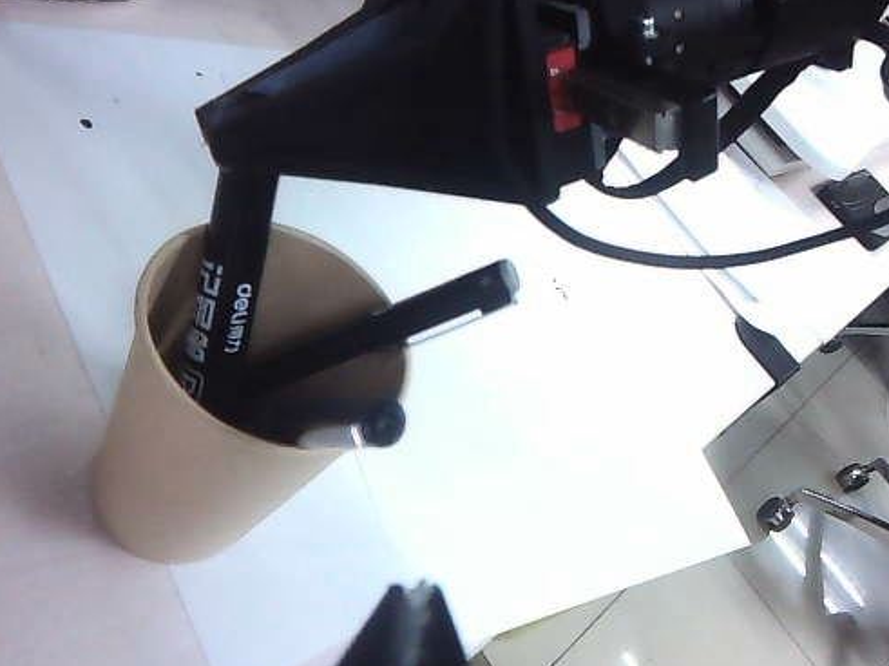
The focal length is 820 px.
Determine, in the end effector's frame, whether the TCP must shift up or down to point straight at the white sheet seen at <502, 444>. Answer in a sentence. For pointing at the white sheet seen at <502, 444>, the required vertical shift in the end effector's frame is down.
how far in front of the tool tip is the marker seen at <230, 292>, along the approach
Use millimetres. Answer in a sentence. Counting only the direction the gripper points, the marker seen at <230, 292> is ahead of the jaw tips by 122 millimetres.
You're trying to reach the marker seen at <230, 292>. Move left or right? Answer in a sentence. To grasp the marker seen at <230, 292>, the jaws have to slide left.
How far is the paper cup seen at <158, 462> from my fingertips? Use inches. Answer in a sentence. The gap from the gripper tips to the paper cup seen at <158, 462> is around 5 inches.
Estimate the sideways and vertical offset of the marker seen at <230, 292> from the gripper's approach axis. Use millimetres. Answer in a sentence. The alignment correction needed for the marker seen at <230, 292> in the end effector's frame is 62 millimetres left and 27 millimetres down.
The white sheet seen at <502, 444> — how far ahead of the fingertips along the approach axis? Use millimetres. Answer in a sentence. In the pointing direction, the distance still to close between the jaws and the white sheet seen at <502, 444> is 223 millimetres.
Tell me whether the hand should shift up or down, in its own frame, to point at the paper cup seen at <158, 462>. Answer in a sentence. For pointing at the paper cup seen at <158, 462>, the required vertical shift in the gripper's own frame is down.
